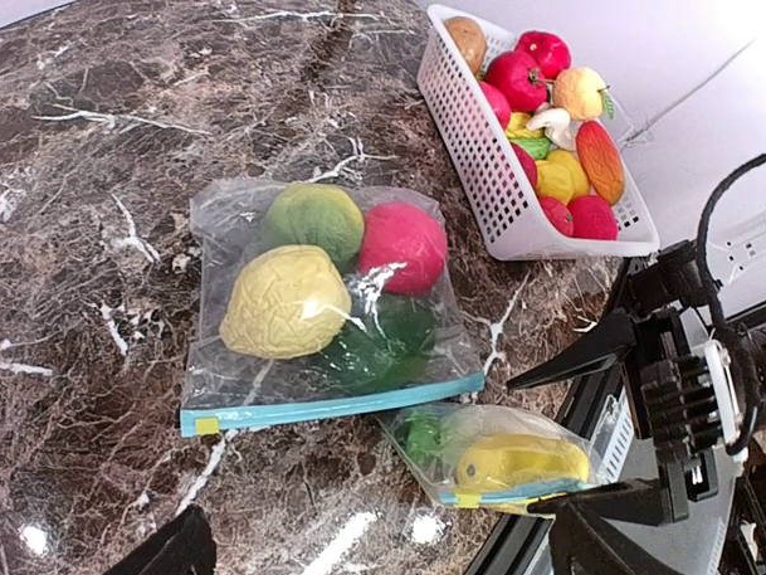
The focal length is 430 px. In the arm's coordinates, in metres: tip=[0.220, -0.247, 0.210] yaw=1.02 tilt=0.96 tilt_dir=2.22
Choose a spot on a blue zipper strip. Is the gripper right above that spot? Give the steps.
Blue zipper strip: at (257, 415)
Spot straight below the gripper: (242, 506)
Offset right in the image ≈ 0.001 m
Offset up in the image ≈ 0.057 m
Image right, in the arm's axes = (cos(yaw), sin(yaw)) = (cos(1.02), sin(1.02)) = (0.523, 0.852)
Image up, in the arm's axes = (-sin(yaw), cos(yaw)) = (-0.852, 0.523)
Move = offset right * image right + offset up * image up = 0.001 * (0.523, 0.852) + 0.057 * (-0.852, 0.523) = (-0.048, 0.031) m
Target = tip + move = (0.220, -0.247) + (-0.048, 0.031) = (0.172, -0.216) m
Distance to move = sqrt((-0.048)^2 + 0.031^2) = 0.057 m
Lined up (within 0.02 m)? 0.057 >= 0.02, so no
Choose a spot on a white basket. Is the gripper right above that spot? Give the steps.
White basket: at (517, 232)
Spot straight below the gripper: (242, 506)
Offset right in the image ≈ 0.212 m
Offset up in the image ≈ 0.235 m
Image right, in the arm's axes = (cos(yaw), sin(yaw)) = (cos(1.02), sin(1.02)) = (0.523, 0.852)
Image up, in the arm's axes = (-sin(yaw), cos(yaw)) = (-0.852, 0.523)
Move = offset right * image right + offset up * image up = 0.212 * (0.523, 0.852) + 0.235 * (-0.852, 0.523) = (-0.089, 0.304) m
Target = tip + move = (0.220, -0.247) + (-0.089, 0.304) = (0.131, 0.057) m
Distance to move = sqrt((-0.089)^2 + 0.304^2) = 0.317 m
Lined up (within 0.02 m)? 0.317 >= 0.02, so no
